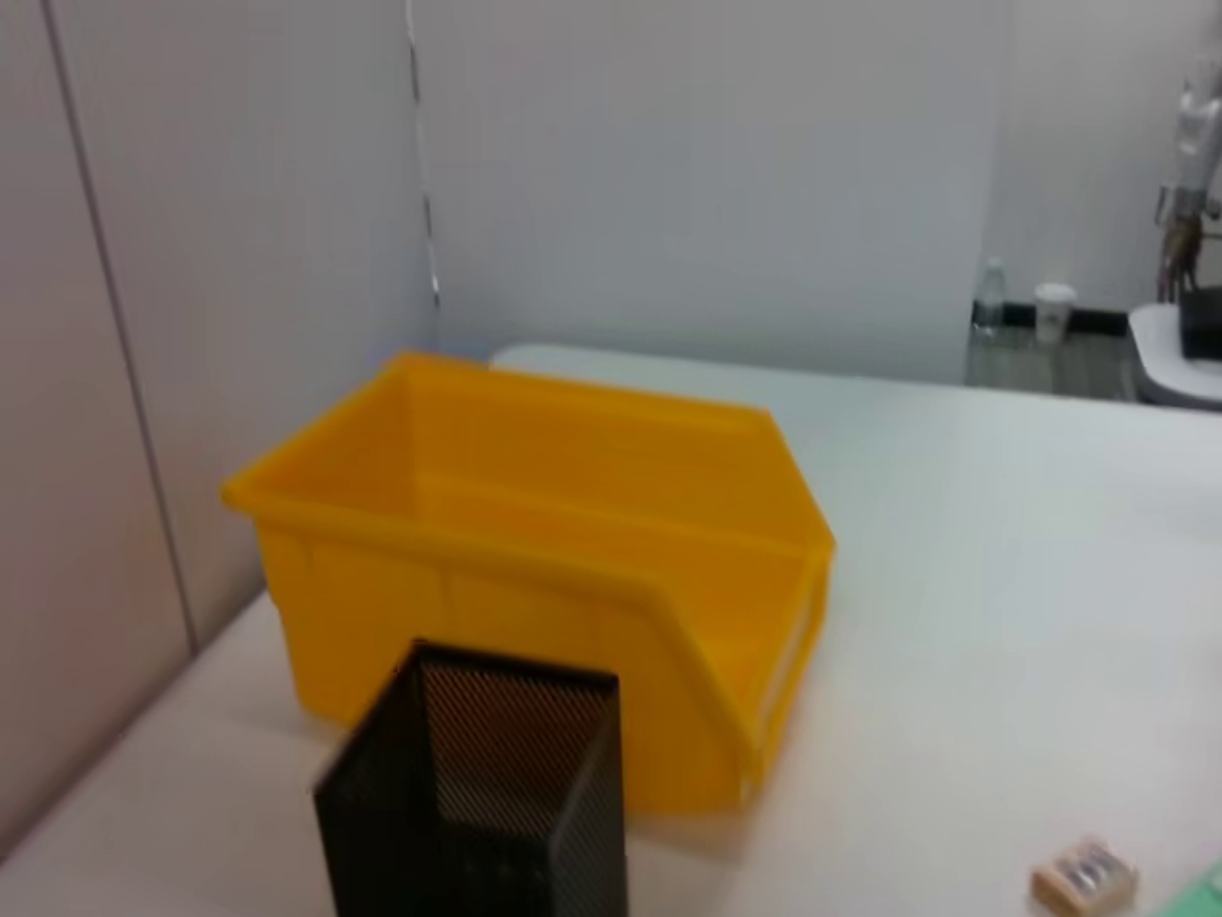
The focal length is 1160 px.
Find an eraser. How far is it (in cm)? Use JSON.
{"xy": [1089, 877], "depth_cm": 41.4}
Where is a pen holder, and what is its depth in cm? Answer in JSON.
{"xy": [480, 791], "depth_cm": 40.5}
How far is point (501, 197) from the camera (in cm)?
85.9
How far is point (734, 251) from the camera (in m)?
0.839
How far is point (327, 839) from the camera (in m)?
0.332
